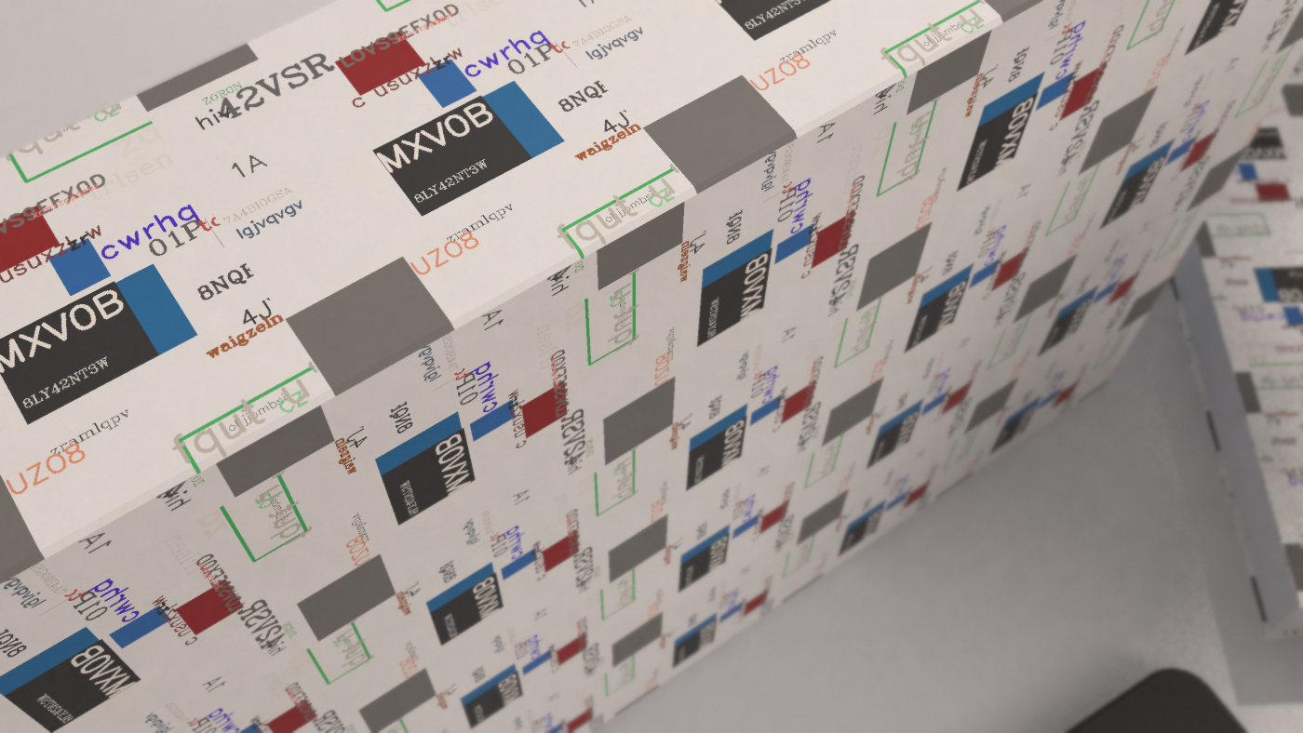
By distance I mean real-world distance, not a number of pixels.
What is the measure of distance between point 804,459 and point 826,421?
0.043 feet

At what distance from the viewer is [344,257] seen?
18.0cm

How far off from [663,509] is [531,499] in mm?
46

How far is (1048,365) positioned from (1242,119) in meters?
0.08

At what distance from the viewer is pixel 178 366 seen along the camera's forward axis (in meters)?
0.17

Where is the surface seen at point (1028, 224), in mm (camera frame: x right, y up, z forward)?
(72, 27, 272)

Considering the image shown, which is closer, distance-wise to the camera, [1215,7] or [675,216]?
[675,216]

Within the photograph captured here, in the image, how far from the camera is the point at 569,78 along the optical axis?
19.5cm

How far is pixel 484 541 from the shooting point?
0.757 ft

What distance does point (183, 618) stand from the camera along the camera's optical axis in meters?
0.19

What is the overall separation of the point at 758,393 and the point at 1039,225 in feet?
0.22

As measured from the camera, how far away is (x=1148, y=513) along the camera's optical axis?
394 millimetres

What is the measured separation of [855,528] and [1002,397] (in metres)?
0.05

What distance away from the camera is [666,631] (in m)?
0.33

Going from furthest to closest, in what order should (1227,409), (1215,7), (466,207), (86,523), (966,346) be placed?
(1227,409) > (966,346) > (1215,7) > (466,207) > (86,523)

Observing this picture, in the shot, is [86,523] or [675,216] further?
[675,216]

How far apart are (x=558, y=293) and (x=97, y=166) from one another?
0.207 feet

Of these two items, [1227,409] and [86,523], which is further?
[1227,409]

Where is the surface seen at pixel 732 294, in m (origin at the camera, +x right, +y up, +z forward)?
(0.012, 0.011, 0.217)

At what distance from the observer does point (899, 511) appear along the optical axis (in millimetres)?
381

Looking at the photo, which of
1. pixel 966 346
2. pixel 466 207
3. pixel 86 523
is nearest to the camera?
pixel 86 523

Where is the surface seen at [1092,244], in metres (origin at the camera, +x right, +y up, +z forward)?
(0.094, 0.026, 0.305)

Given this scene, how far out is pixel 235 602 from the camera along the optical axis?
7.69 inches
